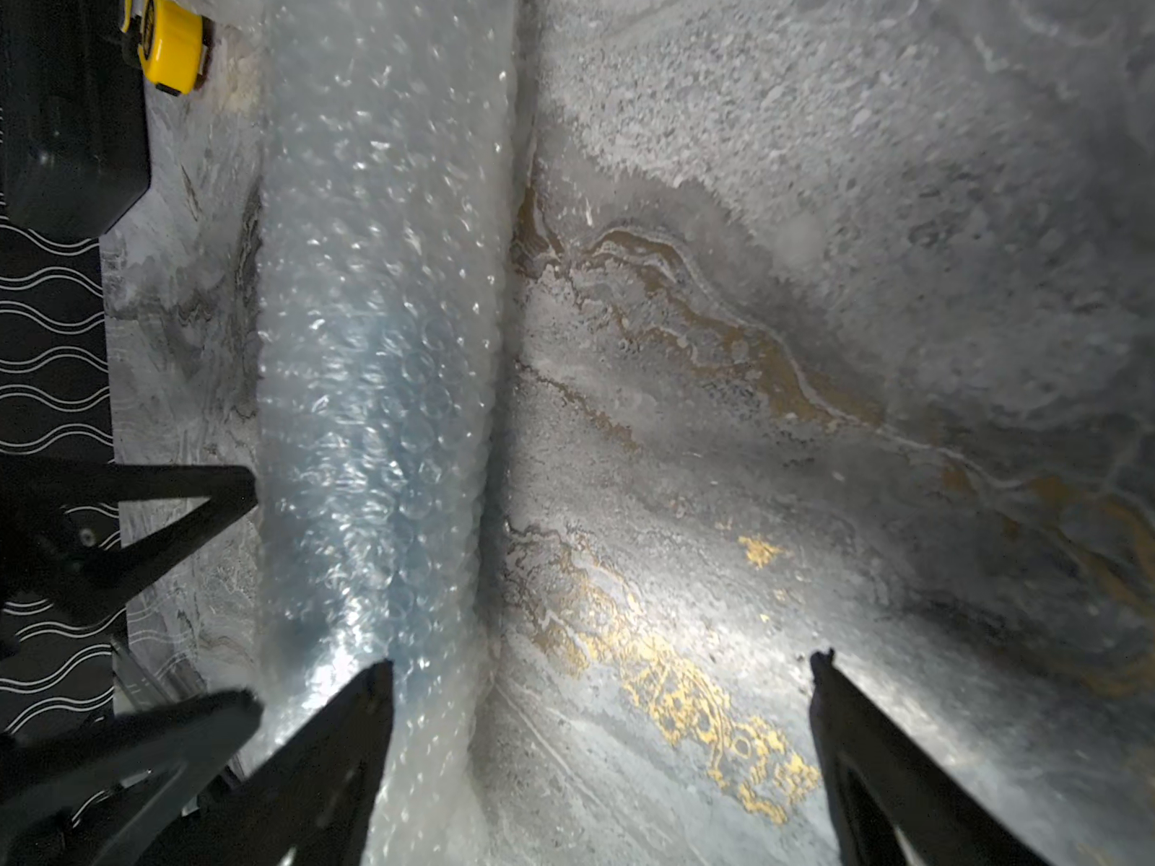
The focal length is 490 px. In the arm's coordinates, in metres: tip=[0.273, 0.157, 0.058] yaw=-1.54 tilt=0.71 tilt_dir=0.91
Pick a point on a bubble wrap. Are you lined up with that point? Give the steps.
Bubble wrap: pixel (389, 82)
Where the gripper would land if lowered straight down: (713, 613)
Offset right in the image ≈ -0.073 m
Offset up in the image ≈ 0.135 m
Image right, in the arm's axes = (cos(yaw), sin(yaw)) = (cos(-1.54), sin(-1.54)) = (0.031, -1.000)
Image up, in the arm's axes = (-sin(yaw), cos(yaw)) = (1.000, 0.031)
Move = offset right · image right + offset up · image up = -0.073 · (0.031, -1.000) + 0.135 · (1.000, 0.031) = (0.133, 0.077) m
New position = tip + move = (0.273, 0.157) + (0.133, 0.077) = (0.406, 0.234) m
Distance to move = √(0.133² + 0.077²) = 0.154 m
Lined up (within 0.02 m)? 0.154 ≥ 0.02, so no
